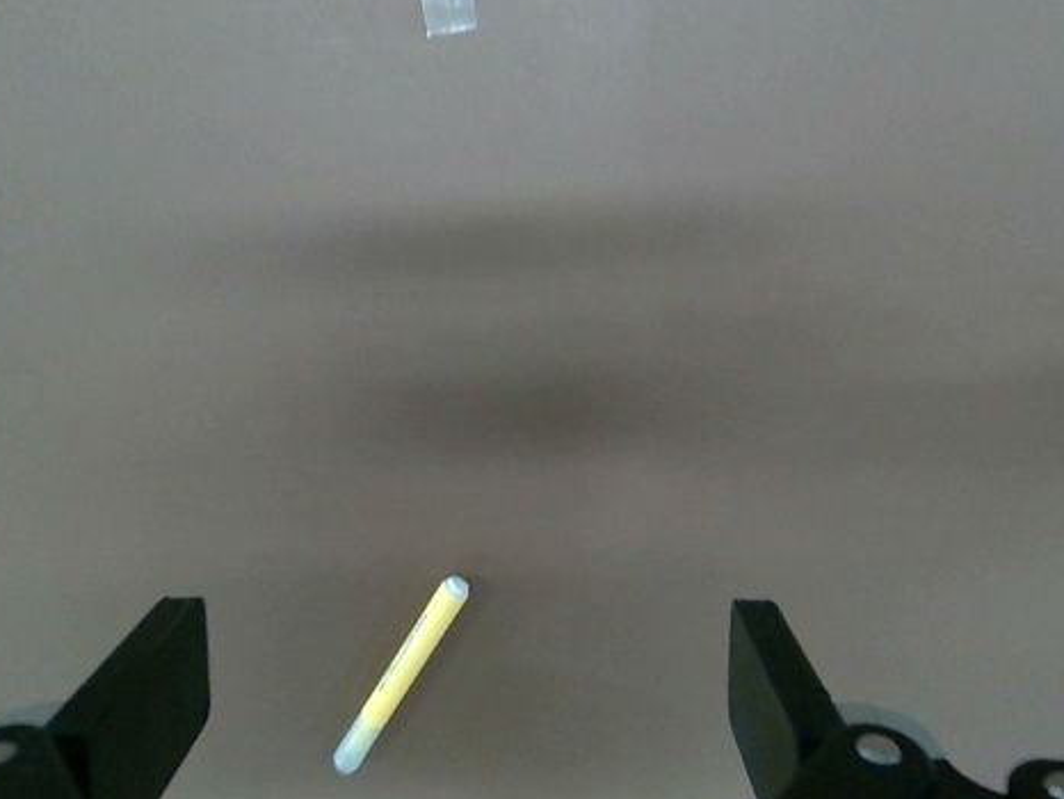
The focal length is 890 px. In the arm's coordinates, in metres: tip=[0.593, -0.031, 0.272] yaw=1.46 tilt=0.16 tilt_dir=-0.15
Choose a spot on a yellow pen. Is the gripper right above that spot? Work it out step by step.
Yellow pen: pixel (398, 674)
Spot straight below the gripper: (506, 272)
Error right in the image: about -0.063 m
Error up in the image: about -0.216 m
Image right, in the arm's axes = (cos(yaw), sin(yaw)) = (cos(1.46), sin(1.46)) = (0.111, 0.994)
Image up, in the arm's axes = (-sin(yaw), cos(yaw)) = (-0.994, 0.111)
Move = error right * image right + error up * image up = -0.063 * (0.111, 0.994) + (-0.216) * (-0.994, 0.111) = (0.208, -0.087) m
Target = tip + move = (0.593, -0.031) + (0.208, -0.087) = (0.801, -0.118) m
Length of the move = sqrt(0.208^2 + (-0.087)^2) = 0.225 m
Lined up (within 0.02 m)? 0.225 >= 0.02, so no
